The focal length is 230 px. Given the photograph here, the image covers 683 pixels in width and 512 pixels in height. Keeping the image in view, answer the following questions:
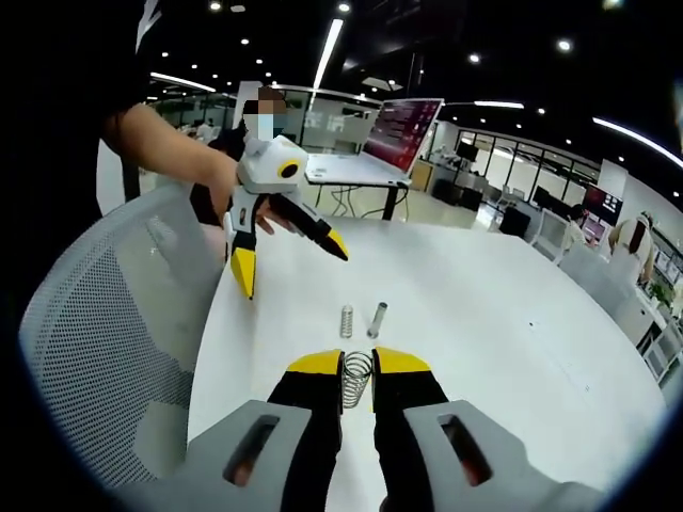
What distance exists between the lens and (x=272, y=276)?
0.369 meters

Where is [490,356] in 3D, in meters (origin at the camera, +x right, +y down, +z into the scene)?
(0.220, 0.164, 0.279)

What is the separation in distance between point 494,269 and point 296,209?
566 mm

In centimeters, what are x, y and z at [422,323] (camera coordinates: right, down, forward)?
(11.3, 11.2, 33.3)

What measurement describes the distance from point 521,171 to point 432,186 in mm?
2561

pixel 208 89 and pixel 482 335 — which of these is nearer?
pixel 482 335

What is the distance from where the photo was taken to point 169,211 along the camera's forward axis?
24.3cm

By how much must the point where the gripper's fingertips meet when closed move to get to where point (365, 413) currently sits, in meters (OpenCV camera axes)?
(0.012, 0.108, 0.070)

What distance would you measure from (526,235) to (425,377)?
4.949 metres

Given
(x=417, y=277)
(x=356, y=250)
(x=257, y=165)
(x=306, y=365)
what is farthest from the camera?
(x=356, y=250)

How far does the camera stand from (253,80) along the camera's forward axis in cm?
402.0

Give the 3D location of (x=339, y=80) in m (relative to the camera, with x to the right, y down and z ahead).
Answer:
(-0.263, -4.369, 4.543)

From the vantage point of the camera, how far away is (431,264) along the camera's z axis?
515 mm

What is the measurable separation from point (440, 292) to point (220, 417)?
41.3cm

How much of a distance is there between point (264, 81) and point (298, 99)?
1072 millimetres

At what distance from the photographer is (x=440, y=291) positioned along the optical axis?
0.419 m

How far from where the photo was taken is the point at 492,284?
48.1 cm

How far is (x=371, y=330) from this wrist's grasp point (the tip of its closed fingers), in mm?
174

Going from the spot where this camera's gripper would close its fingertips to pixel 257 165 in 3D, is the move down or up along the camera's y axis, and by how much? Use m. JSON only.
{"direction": "up", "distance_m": 0.156}

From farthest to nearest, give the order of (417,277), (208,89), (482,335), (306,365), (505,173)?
(505,173), (208,89), (417,277), (482,335), (306,365)

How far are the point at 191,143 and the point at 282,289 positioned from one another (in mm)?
262

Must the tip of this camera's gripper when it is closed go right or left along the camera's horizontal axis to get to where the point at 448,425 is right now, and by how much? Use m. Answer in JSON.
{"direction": "right", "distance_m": 0.027}

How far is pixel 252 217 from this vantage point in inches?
9.24

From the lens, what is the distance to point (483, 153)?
5.010 metres

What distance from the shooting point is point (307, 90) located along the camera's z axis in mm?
4607

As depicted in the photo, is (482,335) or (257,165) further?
(482,335)
